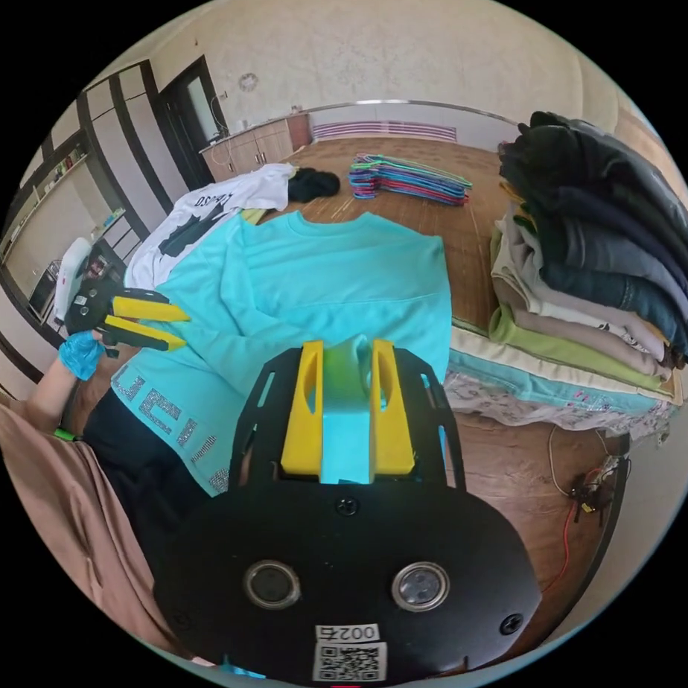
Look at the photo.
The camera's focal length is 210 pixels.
A string stretched from the spot at [477, 319] to the spot at [402, 293] would measure 14.6cm.
How much farther the spot at [462, 266] is than the spot at [402, 293] from the camera: 5.2cm.
Of the two, the spot at [351, 215] and the spot at [516, 228], the farther is the spot at [351, 215].
From the viewpoint of this photo, the spot at [413, 327] is 29.7cm away.
The depth of the spot at [477, 319] is 32.5cm.
The estimated distance from the spot at [462, 266] to the spot at [453, 362] is 21.9cm.
